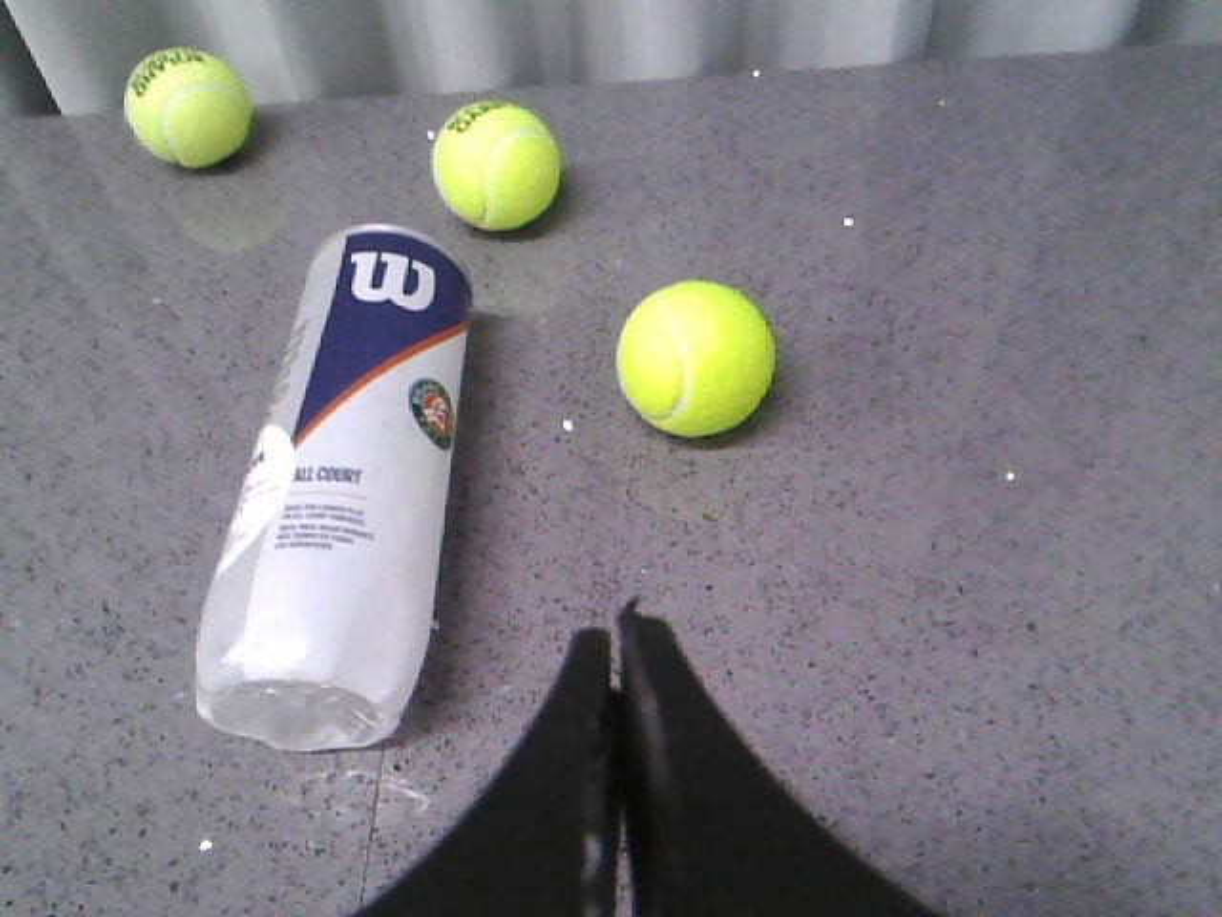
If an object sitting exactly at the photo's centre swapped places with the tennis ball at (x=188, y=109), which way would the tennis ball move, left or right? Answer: Right.
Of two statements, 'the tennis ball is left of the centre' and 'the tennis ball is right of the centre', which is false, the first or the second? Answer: The second.
